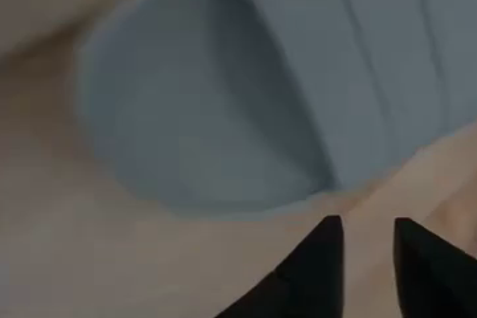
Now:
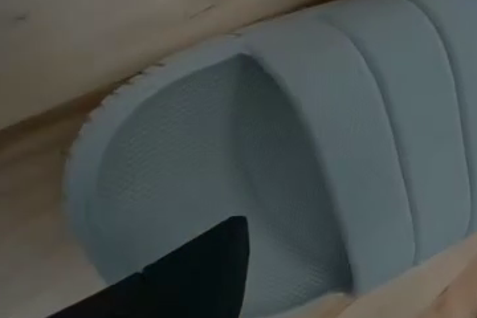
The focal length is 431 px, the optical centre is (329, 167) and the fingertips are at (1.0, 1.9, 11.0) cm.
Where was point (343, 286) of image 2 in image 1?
[328, 187]
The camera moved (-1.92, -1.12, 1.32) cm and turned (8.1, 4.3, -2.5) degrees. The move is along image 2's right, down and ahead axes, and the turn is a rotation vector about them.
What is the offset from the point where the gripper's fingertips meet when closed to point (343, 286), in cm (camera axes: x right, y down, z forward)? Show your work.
Match in image 1: (328, 187)
Lens distortion: small
Corrected for the turn = (328, 187) rotated by (-8.1, -4.3, 2.5) degrees = (293, 248)
Shift in x = 293 − 343 = -50 px
Pixels from centre = 293 − 329 = -36 px
Depth = (focal length × move right − pixels from centre × move ahead) / shift = (431 × (-1.92) − (-36) × 1.32) / (-50) = (-827.52 − (-47.52)) / (-50) = -780 / (-50) = 15.6 cm
Right of the camera = (x − centre x) × depth / focal length = (343 − 329) × 15.6 / 431 = 0.5 cm
Down from the camera = (y − centre y) × depth / focal length = (286 − 167) × 15.6 / 431 = 4.3 cm
Offset = (right, down, depth) − fingertips = (0.5, 4.3, 15.6) − (1.0, 1.9, 11.0) = (-0.5, 2.4, 4.6) cm
If I closed now, would that point be between the fingertips? no
